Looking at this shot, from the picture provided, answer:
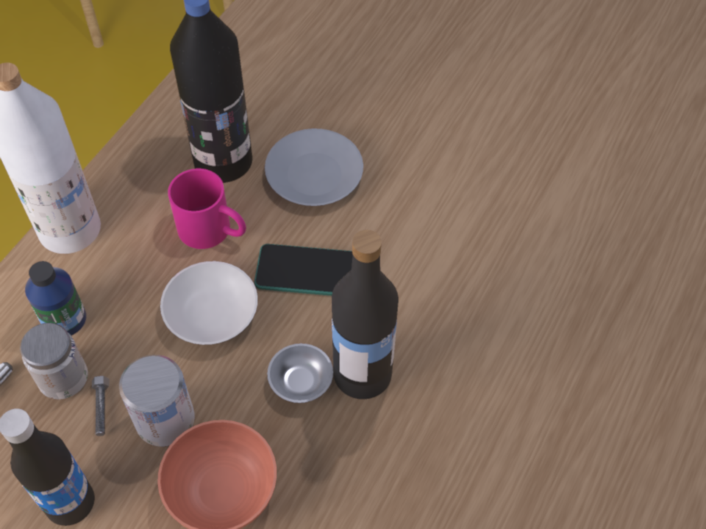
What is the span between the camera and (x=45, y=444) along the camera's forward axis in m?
1.01

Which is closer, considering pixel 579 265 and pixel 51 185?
pixel 51 185

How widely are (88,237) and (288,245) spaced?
278mm

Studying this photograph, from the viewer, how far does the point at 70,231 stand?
51.77 inches

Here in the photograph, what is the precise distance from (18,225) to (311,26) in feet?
3.79

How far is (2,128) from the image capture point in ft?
3.78

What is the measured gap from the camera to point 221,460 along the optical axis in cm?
118.4

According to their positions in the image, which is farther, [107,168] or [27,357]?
[107,168]

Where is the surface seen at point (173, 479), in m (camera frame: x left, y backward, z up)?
(0.213, -1.153, -0.255)

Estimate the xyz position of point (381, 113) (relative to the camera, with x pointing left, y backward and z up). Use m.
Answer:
(-0.044, -1.498, 0.233)

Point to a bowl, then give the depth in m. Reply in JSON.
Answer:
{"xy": [300, 372], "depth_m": 1.251}

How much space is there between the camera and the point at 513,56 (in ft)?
5.14

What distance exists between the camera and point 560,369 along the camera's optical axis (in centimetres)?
126.0

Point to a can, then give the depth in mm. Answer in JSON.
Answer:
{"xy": [157, 399], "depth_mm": 1114}

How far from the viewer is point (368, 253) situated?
996mm

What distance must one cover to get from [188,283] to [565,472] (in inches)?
21.56

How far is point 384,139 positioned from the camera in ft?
4.82

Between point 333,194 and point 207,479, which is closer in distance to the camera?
point 207,479

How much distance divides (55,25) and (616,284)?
203.6cm
